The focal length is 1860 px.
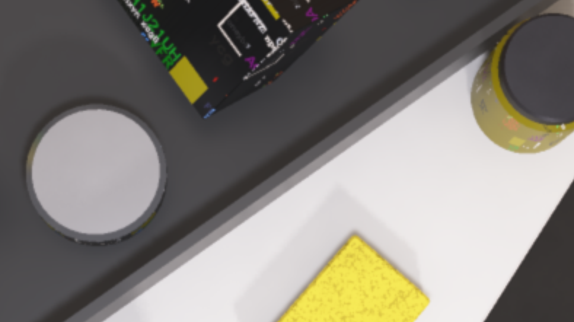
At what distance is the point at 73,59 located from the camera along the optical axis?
46.99 inches

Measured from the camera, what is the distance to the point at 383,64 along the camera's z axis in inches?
47.38

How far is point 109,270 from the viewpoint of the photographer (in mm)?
1174

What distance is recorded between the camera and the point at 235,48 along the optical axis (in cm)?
110.9

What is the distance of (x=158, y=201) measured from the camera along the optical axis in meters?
1.151

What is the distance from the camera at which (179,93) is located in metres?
1.194

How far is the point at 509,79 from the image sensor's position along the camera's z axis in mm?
1096
